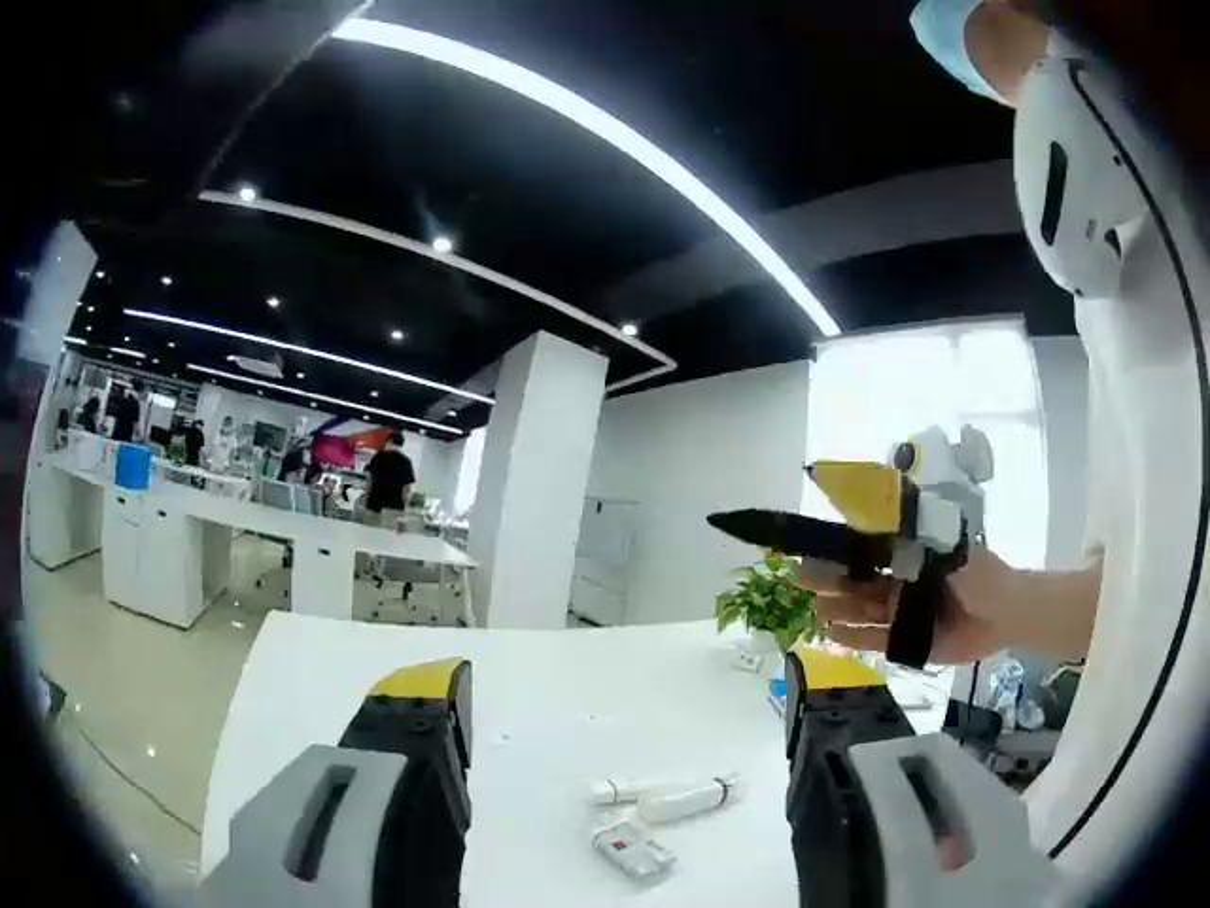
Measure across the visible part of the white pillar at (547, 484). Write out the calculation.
Real size ≈ 85.7 cm
Endpoints: (481, 473), (585, 491)
Size in the image = sqrt((585 - 481)^2 + (491 - 473)^2) = 106 px
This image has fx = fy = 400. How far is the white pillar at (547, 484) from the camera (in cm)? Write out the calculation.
Depth = focal length * real size / size in the image = 400 * 85.7 / 106 = 323.4 cm
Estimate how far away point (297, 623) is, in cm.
70.8
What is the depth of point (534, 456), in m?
2.924
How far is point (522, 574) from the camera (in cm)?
286.9
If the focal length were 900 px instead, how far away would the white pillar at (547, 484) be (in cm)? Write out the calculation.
Depth = focal length * real size / size in the image = 900 * 85.7 / 106 = 727.6 cm
